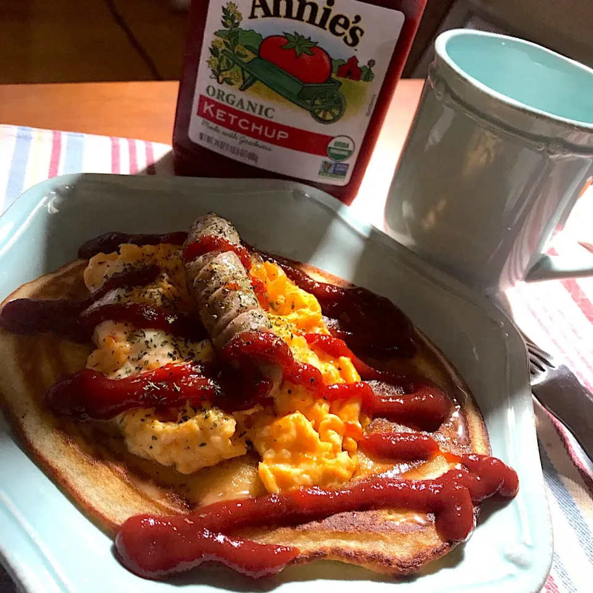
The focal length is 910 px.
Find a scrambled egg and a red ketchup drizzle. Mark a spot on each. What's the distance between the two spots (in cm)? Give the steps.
Scrambled egg: at (210, 430), depth ≈ 31.1 cm
Red ketchup drizzle: at (298, 508), depth ≈ 31.4 cm
Offset across the image ≈ 4.1 cm
Depth offset = 31.4 - 31.1 = 0.3 cm
Straight-line distance = √(offset across the image² + depth offset²) = √(4.1² + 0.3²) = 4.1 cm
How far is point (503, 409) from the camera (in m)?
0.360
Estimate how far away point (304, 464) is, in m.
0.319
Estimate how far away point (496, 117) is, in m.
0.364
